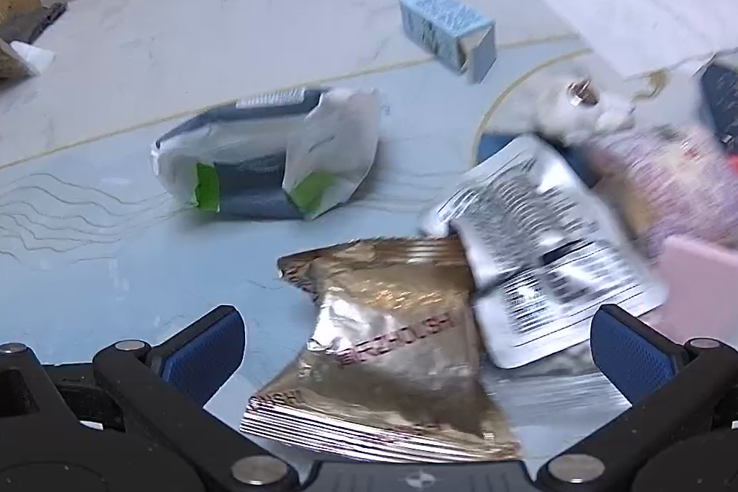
On screen, must the silver printed wrapper at pixel (548, 257) move down or up to reach the white-green pouch? Answer in JSON. Answer: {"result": "up"}
Against the silver printed wrapper at pixel (548, 257), is the gold foil wrapper at pixel (389, 343) positioned right or left in this shot? Answer in JSON. Answer: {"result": "left"}
From this view, does the small blue carton at pixel (447, 26) appear wider than 2 centimeters? Answer in JSON. Answer: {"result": true}
Compared to the white-green pouch, does the silver printed wrapper at pixel (548, 257) lie to the left or the right in this wrist-camera image? Answer in JSON. Answer: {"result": "right"}
Given that the small blue carton at pixel (447, 26) won't move, must the white-green pouch go left or right to reach it? Answer in JSON. Answer: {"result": "right"}
For moving the silver printed wrapper at pixel (548, 257) to the gold foil wrapper at pixel (389, 343), state the direction in the image: up or down. Answer in JSON. Answer: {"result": "down"}
Vertically in the frame, which direction is the silver printed wrapper at pixel (548, 257) from the small blue carton at pixel (447, 26): down or up? Answer in JSON. Answer: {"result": "down"}
The small blue carton at pixel (447, 26) is the target. Does the gold foil wrapper at pixel (389, 343) need to go farther from the camera or closer to it to reach it? Answer with one word. Answer in JSON. Answer: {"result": "farther"}
